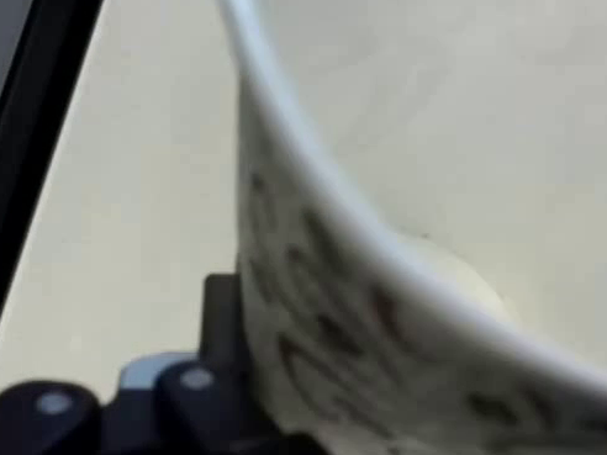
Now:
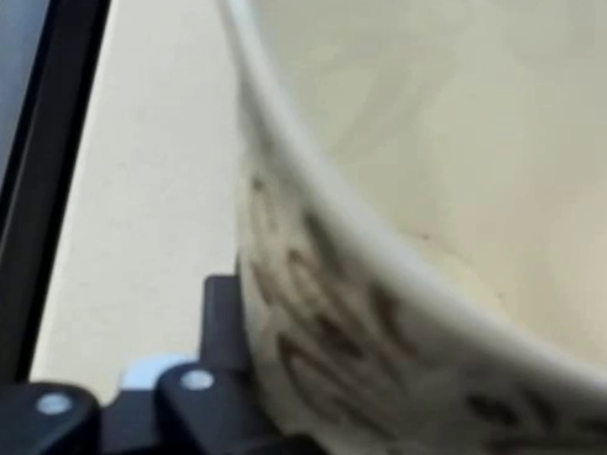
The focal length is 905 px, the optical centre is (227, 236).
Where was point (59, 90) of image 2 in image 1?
[30, 95]
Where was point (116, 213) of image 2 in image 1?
[52, 276]
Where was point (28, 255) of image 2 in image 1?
out of view
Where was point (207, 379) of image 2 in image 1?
on the gripper
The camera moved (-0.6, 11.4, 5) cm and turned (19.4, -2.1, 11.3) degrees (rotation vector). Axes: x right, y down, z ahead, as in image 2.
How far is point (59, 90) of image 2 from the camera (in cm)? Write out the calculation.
Match in image 1: (30, 95)
Lens distortion: small
Corrected for the turn = (30, 95) rotated by (-19.4, 2.1, -11.3) degrees = (69, 441)
Parallax in y = 441 - 90 = 351 px
Pixels from centre = 441 - 236 = 205 px
Depth = (focal length · move down - pixels from centre · move ahead) / parallax = (905 · 11.4 - 205 · 5) / 351 = (10317 - 1025) / 351 = 9292 / 351 = 26.5 cm
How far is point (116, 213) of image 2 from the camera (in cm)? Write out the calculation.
Match in image 1: (52, 276)
Lens distortion: small
Corrected for the turn = (52, 276) rotated by (-19.4, 2.1, -11.3) degrees = (117, 631)
Parallax in y = 631 - 213 = 418 px
Pixels from centre = 631 - 236 = 395 px
Depth = (focal length · move down - pixels from centre · move ahead) / parallax = (905 · 11.4 - 395 · 5) / 418 = (10317 - 1975) / 418 = 8342 / 418 = 20.0 cm
